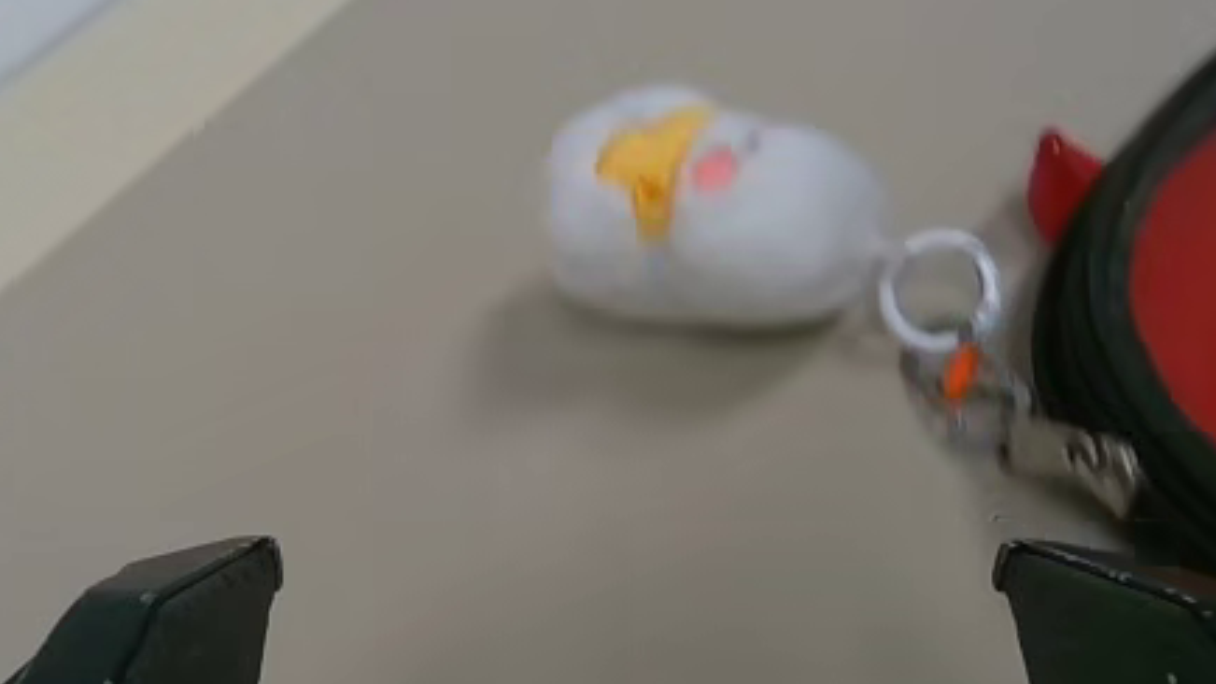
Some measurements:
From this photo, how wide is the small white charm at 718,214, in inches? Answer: About 1.6 in, judging by the image.
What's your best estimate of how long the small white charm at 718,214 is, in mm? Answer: It's 61 mm long.
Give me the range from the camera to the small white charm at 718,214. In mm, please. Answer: Roughly 187 mm from the viewpoint.
